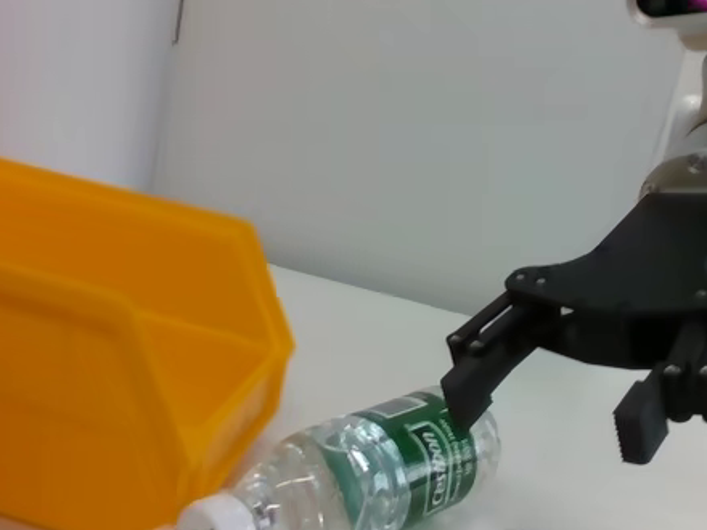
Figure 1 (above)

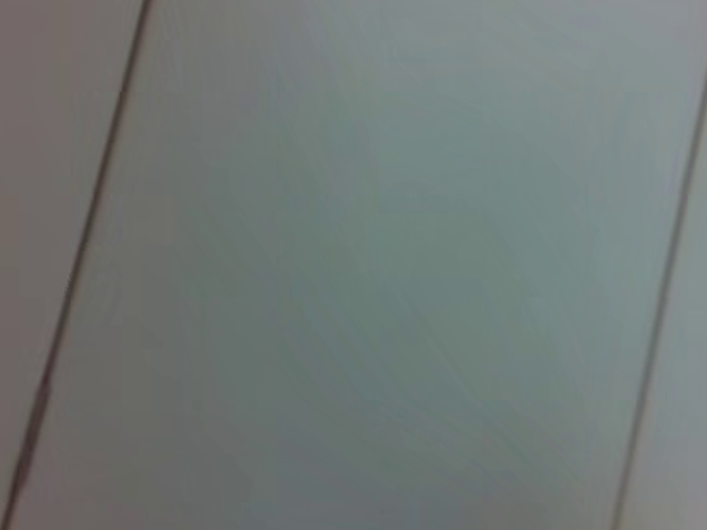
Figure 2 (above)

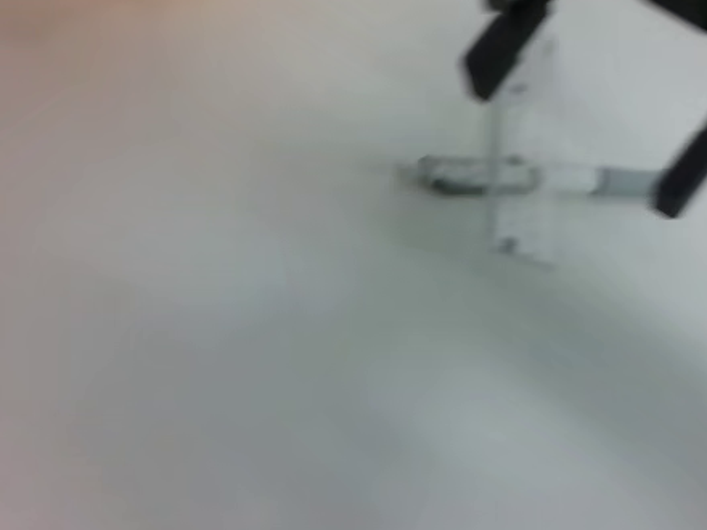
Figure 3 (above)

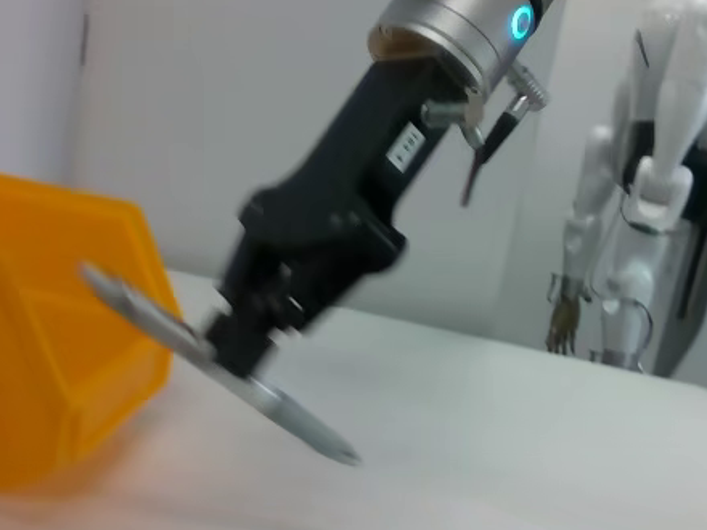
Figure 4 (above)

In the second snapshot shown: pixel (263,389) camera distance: 50 cm
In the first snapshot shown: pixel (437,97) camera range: 81 cm
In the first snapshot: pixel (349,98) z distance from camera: 82 cm
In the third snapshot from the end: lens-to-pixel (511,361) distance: 60 cm
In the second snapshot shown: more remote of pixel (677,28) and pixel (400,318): Pixel (677,28)
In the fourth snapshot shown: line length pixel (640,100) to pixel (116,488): 179 cm
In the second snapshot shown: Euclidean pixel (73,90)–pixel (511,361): 31 cm
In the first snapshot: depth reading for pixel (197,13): 84 cm
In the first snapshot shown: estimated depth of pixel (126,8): 74 cm
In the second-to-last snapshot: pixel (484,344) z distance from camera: 37 cm
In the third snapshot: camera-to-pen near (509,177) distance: 41 cm
